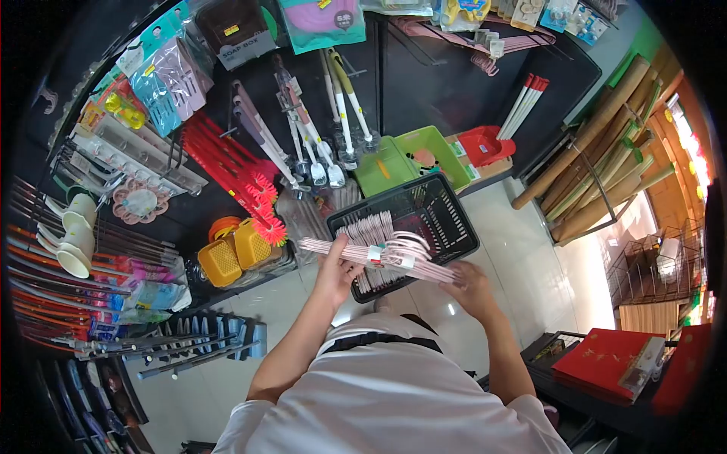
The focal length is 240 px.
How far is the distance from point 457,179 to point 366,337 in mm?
1157

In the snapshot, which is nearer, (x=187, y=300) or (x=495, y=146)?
(x=187, y=300)

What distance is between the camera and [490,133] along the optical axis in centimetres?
130.7

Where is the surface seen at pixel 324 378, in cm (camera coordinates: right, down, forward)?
(-5.2, 18.0, 25.6)

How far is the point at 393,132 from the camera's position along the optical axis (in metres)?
1.179

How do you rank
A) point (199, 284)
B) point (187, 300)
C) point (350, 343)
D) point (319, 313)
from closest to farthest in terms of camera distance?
point (350, 343)
point (319, 313)
point (187, 300)
point (199, 284)

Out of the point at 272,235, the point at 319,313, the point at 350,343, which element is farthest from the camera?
the point at 272,235

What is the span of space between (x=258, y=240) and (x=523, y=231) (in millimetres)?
1869

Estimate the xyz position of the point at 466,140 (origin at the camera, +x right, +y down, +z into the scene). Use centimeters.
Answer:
(71.6, -68.6, 144.7)

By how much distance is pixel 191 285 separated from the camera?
45.92 inches

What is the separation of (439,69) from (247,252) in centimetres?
130.7

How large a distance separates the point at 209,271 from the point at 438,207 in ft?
3.884

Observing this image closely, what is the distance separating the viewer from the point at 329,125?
2.757ft

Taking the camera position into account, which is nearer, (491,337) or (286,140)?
(491,337)

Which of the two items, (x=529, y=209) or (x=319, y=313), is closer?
(x=319, y=313)

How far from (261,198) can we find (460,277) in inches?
28.98

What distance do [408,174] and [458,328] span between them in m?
0.918

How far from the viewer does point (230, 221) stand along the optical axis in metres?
1.233

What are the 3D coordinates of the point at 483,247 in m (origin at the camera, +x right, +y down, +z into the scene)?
(0.877, 0.077, 1.578)

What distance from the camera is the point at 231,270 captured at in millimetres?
1159

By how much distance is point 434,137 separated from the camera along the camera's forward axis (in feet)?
4.141

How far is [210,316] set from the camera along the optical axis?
1278mm

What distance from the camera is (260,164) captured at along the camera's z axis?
0.882 m
